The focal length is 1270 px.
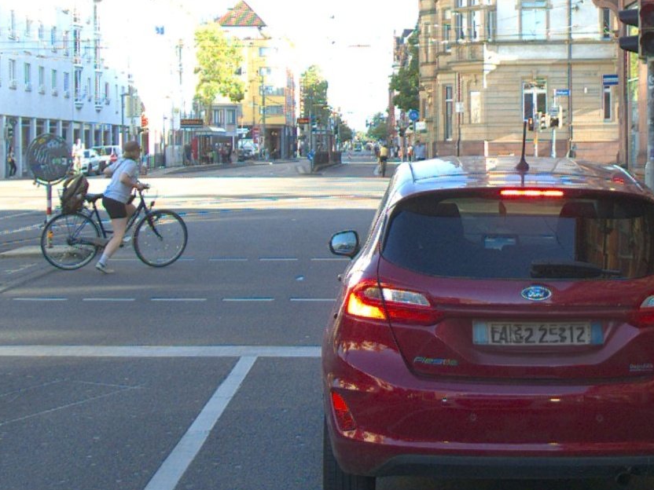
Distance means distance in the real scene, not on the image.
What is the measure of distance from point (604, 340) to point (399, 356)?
2.60 ft

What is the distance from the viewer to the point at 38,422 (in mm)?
7417

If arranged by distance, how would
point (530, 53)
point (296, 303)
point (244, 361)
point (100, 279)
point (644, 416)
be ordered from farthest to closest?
point (530, 53) > point (100, 279) > point (296, 303) > point (244, 361) > point (644, 416)

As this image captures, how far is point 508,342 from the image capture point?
4839mm

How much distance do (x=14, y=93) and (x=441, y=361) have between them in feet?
245

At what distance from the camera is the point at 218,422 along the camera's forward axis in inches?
289

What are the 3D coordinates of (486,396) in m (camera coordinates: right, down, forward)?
(0.60, 0.54, 4.77)

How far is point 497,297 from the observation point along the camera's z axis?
4.80 metres

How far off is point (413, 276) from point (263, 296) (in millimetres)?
8380

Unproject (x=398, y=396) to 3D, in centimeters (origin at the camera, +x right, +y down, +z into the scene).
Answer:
(28, 56, 497)

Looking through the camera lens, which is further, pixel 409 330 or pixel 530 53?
pixel 530 53

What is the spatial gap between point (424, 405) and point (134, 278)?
10659mm

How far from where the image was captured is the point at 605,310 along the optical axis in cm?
478

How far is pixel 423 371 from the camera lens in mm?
4874

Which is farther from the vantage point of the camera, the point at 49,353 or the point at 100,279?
the point at 100,279

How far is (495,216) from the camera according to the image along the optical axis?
4900 mm

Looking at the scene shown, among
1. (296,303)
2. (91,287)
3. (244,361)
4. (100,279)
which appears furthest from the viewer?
(100,279)

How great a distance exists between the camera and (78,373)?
887cm

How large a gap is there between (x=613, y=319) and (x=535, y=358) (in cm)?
33

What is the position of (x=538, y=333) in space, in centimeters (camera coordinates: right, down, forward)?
(81, 32, 481)

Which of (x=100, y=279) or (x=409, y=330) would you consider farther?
(x=100, y=279)

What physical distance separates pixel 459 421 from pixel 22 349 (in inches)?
229

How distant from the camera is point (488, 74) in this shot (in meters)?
62.7
